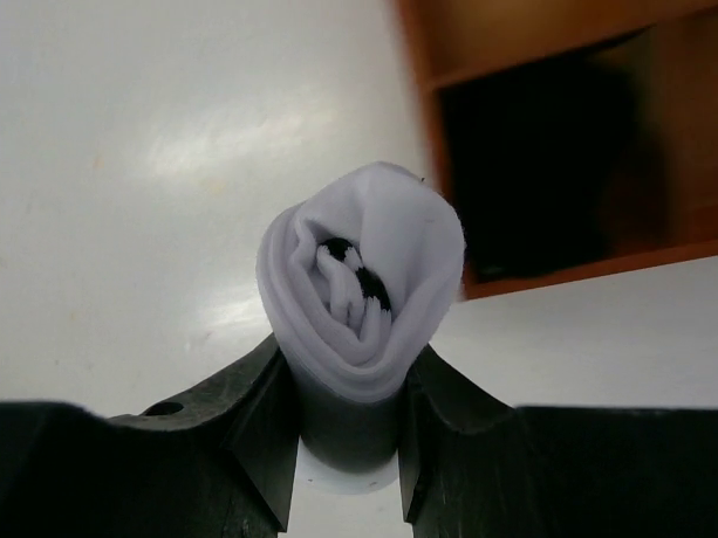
farther target (the surface at x=660, y=198, the rolled socks at pixel x=363, y=266): surface at x=660, y=198
farther target (the surface at x=399, y=397, the surface at x=117, y=30): surface at x=117, y=30
farther target (the surface at x=395, y=48, the surface at x=464, y=339): surface at x=464, y=339
the surface at x=180, y=95 depth value (inches): 9.3
the surface at x=180, y=95 to the rolled socks at pixel x=363, y=266 dist (inches): 6.9
sensor-to-surface at x=93, y=112 distance (inches): 9.8
